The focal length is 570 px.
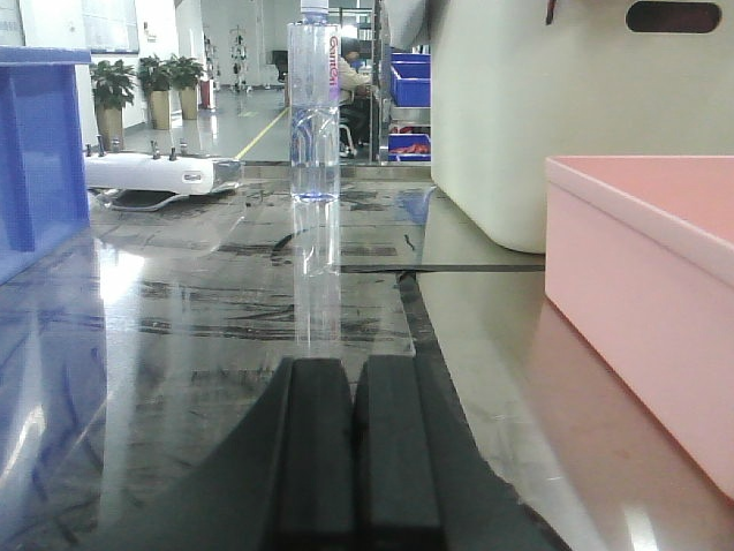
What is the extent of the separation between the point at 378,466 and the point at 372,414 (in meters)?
0.01

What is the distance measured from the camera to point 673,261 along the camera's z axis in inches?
9.98

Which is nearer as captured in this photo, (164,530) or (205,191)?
(164,530)

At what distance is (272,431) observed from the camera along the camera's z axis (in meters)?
0.08

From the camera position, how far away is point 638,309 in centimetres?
28.8

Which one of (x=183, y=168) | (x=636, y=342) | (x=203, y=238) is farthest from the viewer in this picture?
(x=183, y=168)

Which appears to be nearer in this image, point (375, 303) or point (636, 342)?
point (636, 342)

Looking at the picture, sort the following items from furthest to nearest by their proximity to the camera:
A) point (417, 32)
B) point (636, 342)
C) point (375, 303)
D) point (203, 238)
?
point (417, 32) → point (203, 238) → point (375, 303) → point (636, 342)

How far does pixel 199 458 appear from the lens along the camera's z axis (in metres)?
0.25

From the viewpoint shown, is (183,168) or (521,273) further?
(183,168)

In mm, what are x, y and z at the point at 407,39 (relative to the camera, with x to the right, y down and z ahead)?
(49, -286, 685)

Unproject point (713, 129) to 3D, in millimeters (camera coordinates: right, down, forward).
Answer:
(277, -117, 463)

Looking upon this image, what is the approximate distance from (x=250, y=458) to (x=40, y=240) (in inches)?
17.78

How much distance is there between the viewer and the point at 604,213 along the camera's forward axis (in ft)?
1.03

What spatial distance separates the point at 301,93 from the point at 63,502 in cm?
49.7

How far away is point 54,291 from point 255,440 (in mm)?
380

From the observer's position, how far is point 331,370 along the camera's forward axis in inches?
4.06

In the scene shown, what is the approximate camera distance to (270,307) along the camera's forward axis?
0.39 metres

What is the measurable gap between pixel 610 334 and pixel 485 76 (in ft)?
0.88

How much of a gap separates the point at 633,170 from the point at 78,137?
0.46m

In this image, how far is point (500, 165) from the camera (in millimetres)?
484

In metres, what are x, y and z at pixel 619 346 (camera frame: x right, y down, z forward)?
(0.135, 0.038, 0.314)

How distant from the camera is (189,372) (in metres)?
0.31
